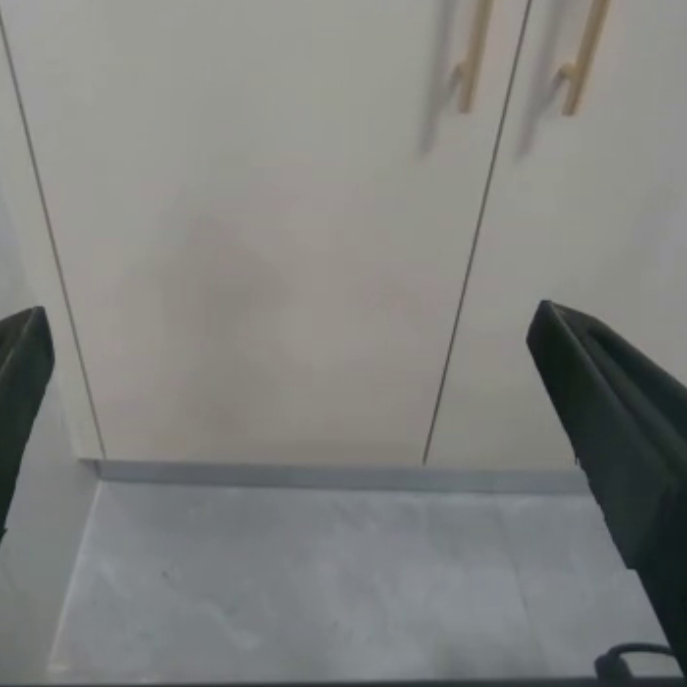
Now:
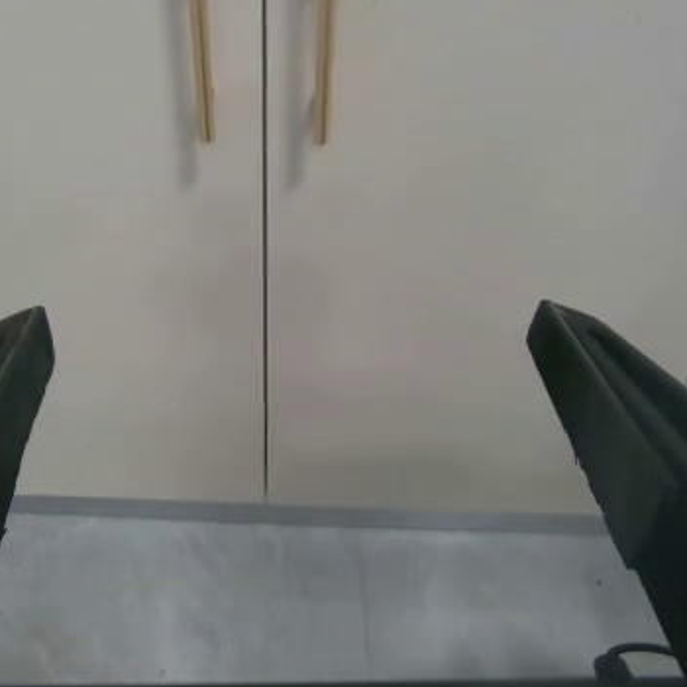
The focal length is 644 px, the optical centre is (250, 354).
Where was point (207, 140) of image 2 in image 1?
[463, 112]
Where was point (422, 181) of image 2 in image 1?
[651, 150]
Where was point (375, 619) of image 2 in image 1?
[526, 575]
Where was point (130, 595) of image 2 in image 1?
[289, 558]
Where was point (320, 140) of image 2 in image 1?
[569, 111]
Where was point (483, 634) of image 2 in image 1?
[630, 588]
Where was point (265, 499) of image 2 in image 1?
[423, 465]
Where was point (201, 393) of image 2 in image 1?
[395, 356]
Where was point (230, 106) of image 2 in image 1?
[492, 80]
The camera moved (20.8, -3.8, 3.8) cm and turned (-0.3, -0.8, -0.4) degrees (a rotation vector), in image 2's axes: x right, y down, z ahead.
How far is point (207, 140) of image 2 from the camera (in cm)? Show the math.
In image 1: (463, 112)
Lens distortion: small
Corrected for the turn = (463, 112) rotated by (0.3, 0.8, 0.4) degrees = (475, 109)
Shift in x = 475 - 207 = 268 px
Pixels from centre = 475 - 250 = 225 px
Depth = (focal length * move right - pixels from centre * move ahead) / shift = (644 * 20.8 - 225 * 3.8) / 268 = (13395.2 - 855) / 268 = 12540.2 / 268 = 46.8 cm
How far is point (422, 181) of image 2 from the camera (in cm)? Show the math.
In image 1: (651, 150)
Lens distortion: small
Corrected for the turn = (651, 150) rotated by (0.3, 0.8, 0.4) degrees = (666, 147)
Shift in x = 666 - 422 = 244 px
Pixels from centre = 666 - 250 = 416 px
Depth = (focal length * move right - pixels from centre * move ahead) / shift = (644 * 20.8 - 416 * 3.8) / 244 = (13395.2 - 1580.8) / 244 = 11814.4 / 244 = 48.4 cm
